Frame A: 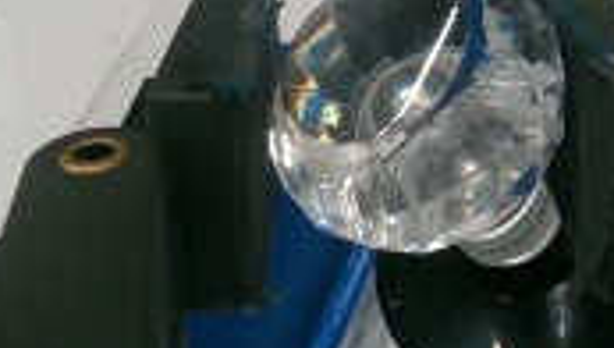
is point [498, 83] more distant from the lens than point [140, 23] nope
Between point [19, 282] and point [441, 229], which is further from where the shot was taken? point [441, 229]
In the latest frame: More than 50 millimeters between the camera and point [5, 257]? yep
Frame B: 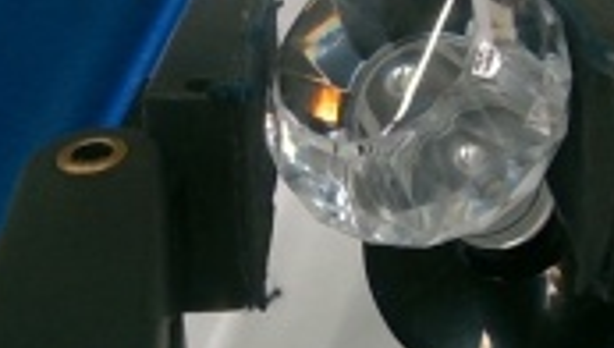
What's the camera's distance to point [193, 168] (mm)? 68
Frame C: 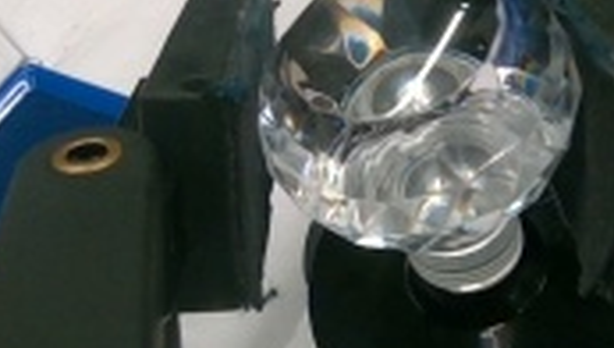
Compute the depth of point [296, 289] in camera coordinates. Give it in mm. 227
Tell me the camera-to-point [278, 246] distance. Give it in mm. 235
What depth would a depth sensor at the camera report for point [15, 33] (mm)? 298
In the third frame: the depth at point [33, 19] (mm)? 302
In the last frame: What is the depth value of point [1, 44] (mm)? 296
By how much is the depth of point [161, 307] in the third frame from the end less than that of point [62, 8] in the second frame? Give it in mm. 157
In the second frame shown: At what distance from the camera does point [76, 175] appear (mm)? 65
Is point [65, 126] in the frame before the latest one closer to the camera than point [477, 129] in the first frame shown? nope
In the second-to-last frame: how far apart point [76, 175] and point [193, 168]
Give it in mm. 10
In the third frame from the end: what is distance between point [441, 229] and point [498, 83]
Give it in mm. 18
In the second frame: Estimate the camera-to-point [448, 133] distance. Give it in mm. 67
